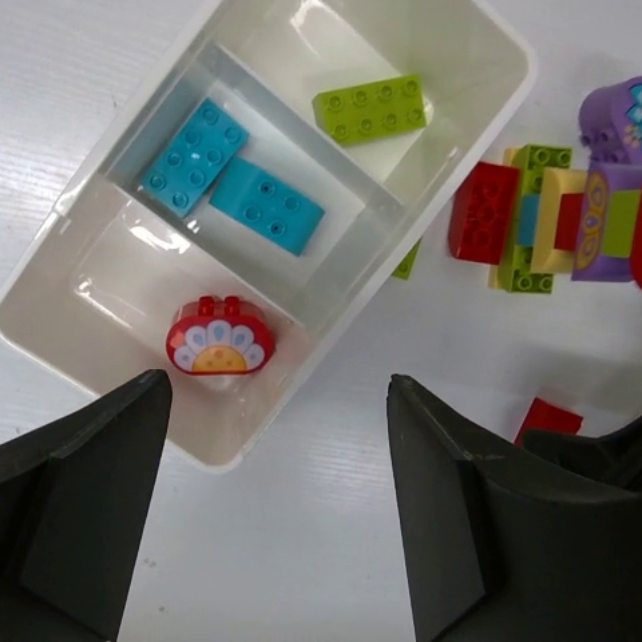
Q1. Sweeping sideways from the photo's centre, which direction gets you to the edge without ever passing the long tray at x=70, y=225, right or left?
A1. right

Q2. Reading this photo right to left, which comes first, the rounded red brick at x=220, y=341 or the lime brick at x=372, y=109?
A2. the lime brick

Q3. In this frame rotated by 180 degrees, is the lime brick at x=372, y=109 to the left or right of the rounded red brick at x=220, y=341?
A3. left

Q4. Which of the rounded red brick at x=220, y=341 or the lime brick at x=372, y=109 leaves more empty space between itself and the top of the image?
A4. the rounded red brick

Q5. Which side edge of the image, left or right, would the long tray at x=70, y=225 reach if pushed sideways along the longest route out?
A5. right

